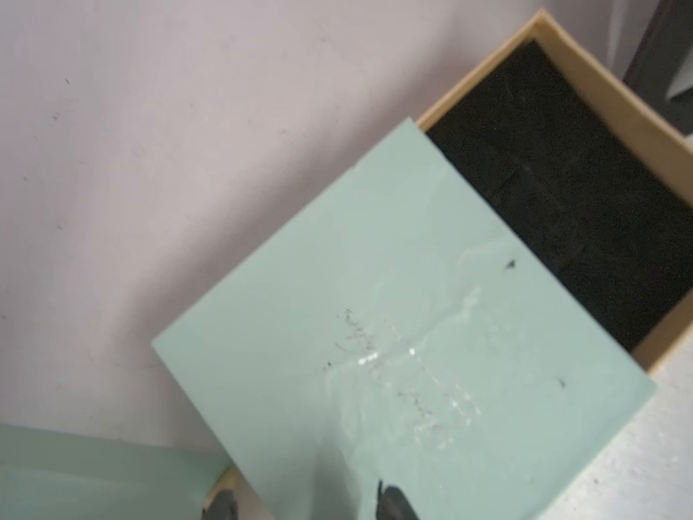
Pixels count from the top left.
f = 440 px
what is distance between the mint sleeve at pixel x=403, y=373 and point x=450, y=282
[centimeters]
2.5 cm
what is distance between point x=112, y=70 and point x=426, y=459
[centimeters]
16.1 cm
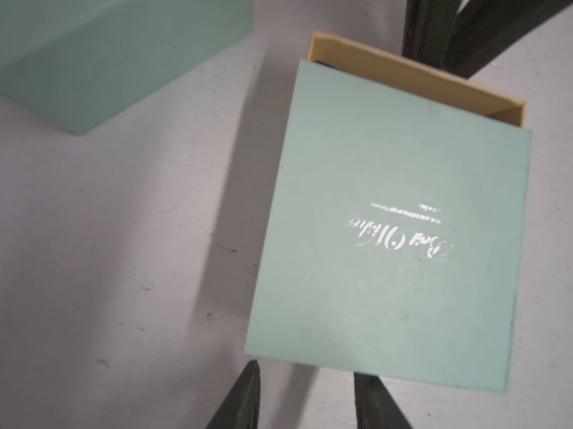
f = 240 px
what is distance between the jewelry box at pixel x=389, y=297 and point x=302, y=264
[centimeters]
3.3 cm
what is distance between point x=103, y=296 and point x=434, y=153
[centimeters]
14.3 cm
